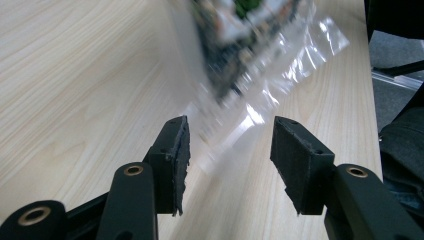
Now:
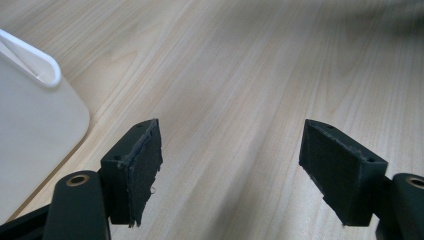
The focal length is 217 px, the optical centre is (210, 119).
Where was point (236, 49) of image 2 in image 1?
[194, 135]
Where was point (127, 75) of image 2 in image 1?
[73, 174]
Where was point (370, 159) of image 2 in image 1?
on the gripper
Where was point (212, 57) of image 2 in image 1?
hidden
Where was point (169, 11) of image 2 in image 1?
[123, 91]
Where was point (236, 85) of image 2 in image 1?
[195, 179]
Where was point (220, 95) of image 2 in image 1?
hidden
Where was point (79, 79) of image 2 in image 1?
[11, 184]
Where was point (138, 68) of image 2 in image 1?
[86, 164]
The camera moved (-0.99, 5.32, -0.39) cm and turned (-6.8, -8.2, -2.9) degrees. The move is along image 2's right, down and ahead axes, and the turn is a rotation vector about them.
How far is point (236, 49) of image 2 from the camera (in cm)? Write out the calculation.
In image 1: (194, 135)
Lens distortion: small
Corrected for the turn = (194, 135) rotated by (6.8, 8.2, 2.9) degrees = (225, 109)
Disparity in y = 109 − 49 = 60 px
Pixels from centre = 109 − 119 = -10 px
Depth = (focal length × move down − pixels from centre × move ahead) / disparity = (217 × 5.32 − (-10) × (-0.39)) / 60 = (1154.44 − 3.9) / 60 = 1150.54 / 60 = 19.2 cm
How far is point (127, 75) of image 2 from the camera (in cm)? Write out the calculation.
In image 1: (73, 174)
Lens distortion: small
Corrected for the turn = (73, 174) rotated by (6.8, 8.2, 2.9) degrees = (114, 139)
Disparity in y = 139 − 75 = 64 px
Pixels from centre = 139 − 119 = 20 px
Depth = (focal length × move down − pixels from centre × move ahead) / disparity = (217 × 5.32 − 20 × (-0.39)) / 64 = (1154.44 − (-7.8)) / 64 = 1162.24 / 64 = 18.2 cm
